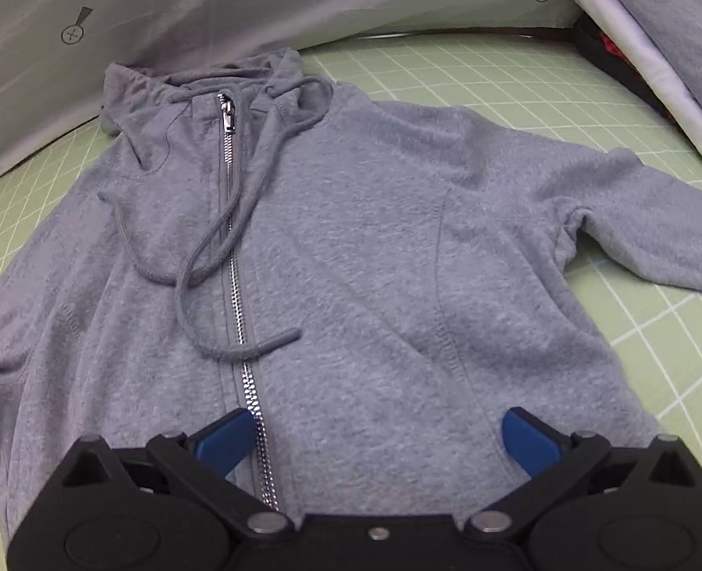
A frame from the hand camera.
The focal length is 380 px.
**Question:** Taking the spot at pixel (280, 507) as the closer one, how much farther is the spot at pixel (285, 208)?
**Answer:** Around 9.5 centimeters deeper.

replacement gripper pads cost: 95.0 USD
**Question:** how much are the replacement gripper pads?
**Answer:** The replacement gripper pads cost 95.0 USD.

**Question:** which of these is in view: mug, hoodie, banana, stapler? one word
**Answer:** Hoodie

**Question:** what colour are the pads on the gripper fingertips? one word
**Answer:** Blue

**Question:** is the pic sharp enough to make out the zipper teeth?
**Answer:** Yes, reasonably sharp

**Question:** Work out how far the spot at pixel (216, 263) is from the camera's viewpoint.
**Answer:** The depth is 19.3 centimeters.

